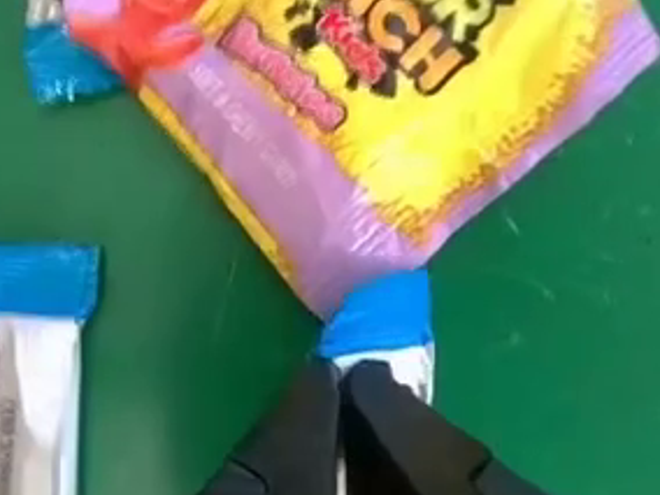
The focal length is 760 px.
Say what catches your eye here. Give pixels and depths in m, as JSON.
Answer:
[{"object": "yellow packet", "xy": [412, 8], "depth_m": 0.127}, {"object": "flat white-blue wrapped candy bar", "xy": [382, 321], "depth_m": 0.125}]

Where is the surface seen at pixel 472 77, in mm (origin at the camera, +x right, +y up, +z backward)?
(24, 29, -130)

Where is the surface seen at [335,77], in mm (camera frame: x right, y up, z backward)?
(1, 28, -125)

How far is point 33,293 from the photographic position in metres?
0.12

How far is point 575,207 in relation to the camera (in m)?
0.14

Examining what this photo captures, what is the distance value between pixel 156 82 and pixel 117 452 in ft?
0.21

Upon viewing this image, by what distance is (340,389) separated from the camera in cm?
9.3

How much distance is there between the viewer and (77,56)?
12.6 centimetres

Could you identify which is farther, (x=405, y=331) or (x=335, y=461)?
(x=405, y=331)

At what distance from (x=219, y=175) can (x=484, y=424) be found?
0.06 meters

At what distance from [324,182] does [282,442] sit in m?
0.06

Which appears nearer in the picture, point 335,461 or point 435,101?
point 335,461

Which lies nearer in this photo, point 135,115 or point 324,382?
point 324,382

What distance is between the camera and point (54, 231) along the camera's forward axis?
12.8 cm

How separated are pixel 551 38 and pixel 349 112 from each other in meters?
0.04

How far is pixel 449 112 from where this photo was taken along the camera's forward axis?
0.13 m

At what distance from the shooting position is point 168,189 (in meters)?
0.13

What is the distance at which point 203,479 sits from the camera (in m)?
0.13
